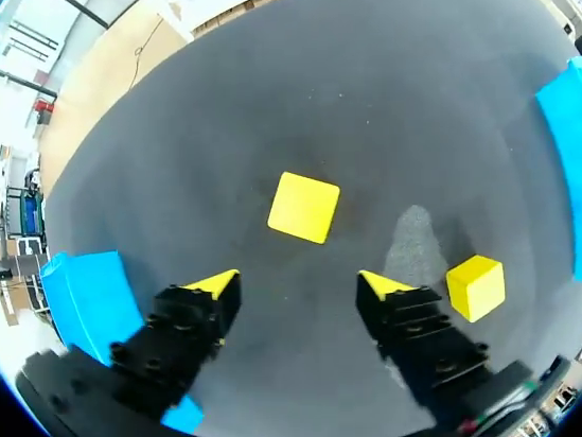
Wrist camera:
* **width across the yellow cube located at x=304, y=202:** 3 cm
